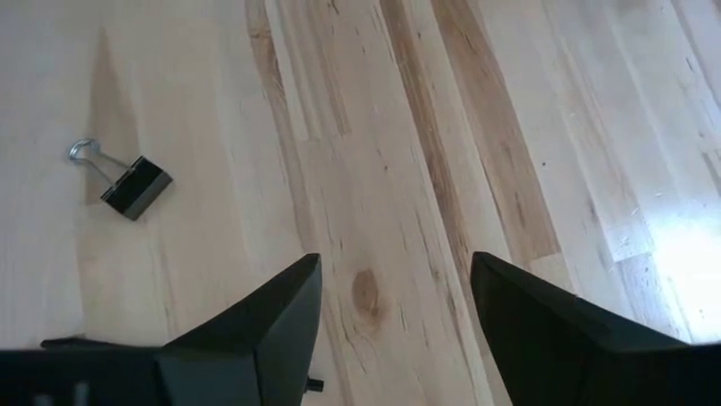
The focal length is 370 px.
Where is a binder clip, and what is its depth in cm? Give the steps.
Location: (131, 193)
Edges: (77, 142), (152, 200)
Span in the image = sqrt((152 - 77)^2 + (200 - 142)^2) = 95 px
True span: about 5.6 cm
Depth = focal length * true span / span in the image = 370 * 5.6 / 95 = 21.8 cm
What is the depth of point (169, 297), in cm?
20.6
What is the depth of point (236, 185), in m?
0.228
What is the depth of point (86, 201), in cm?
20.6
